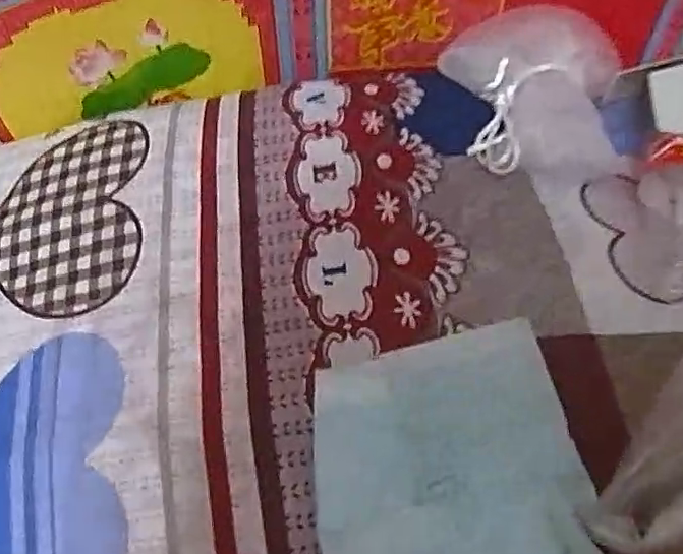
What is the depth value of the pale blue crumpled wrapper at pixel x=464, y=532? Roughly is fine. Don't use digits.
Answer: One hundred thirty millimetres.
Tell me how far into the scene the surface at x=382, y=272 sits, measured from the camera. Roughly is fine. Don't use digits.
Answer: One hundred eighty-five millimetres.
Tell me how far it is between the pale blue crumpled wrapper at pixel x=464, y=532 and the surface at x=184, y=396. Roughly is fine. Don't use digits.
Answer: Eighty-five millimetres.
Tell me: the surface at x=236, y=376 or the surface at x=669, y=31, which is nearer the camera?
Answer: The surface at x=236, y=376.
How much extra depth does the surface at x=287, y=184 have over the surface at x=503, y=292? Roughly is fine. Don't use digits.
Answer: Twenty-eight millimetres.
